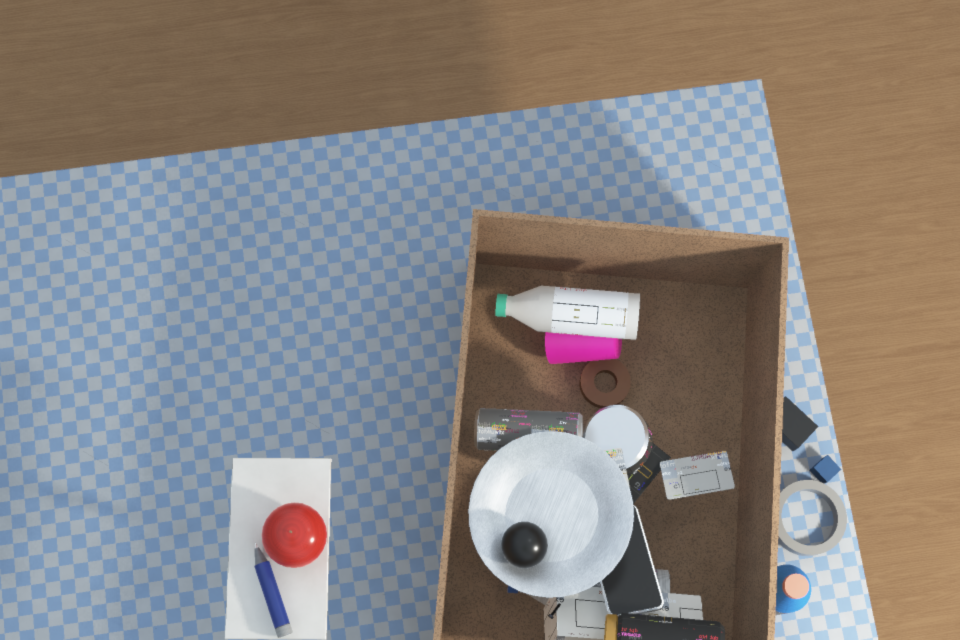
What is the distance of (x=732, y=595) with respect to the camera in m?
1.919

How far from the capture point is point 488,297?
79.11 inches

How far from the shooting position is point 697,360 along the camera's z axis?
1995mm

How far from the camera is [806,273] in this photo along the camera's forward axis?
272.6 cm

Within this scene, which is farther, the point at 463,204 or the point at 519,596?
the point at 463,204

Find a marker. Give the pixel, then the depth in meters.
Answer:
(271,594), 1.682 meters

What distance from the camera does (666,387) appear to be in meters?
1.985

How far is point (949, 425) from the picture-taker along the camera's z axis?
2662 millimetres

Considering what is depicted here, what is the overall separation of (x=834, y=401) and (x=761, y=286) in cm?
82.1

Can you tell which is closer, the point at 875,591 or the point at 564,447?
the point at 564,447

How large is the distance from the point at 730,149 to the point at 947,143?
0.911m

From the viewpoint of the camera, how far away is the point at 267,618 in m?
1.694

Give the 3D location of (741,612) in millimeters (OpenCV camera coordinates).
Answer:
(338, 378, 1859)

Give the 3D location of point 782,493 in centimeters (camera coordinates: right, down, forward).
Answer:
(40.6, 23.3, 193.2)

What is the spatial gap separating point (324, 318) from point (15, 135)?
3.514ft

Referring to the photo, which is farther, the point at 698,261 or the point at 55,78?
the point at 55,78

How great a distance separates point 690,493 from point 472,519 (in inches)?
10.94

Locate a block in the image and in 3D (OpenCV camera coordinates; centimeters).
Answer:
(795, 425), at (42.6, 14.3, 194.4)

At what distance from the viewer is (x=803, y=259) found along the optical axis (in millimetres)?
2732
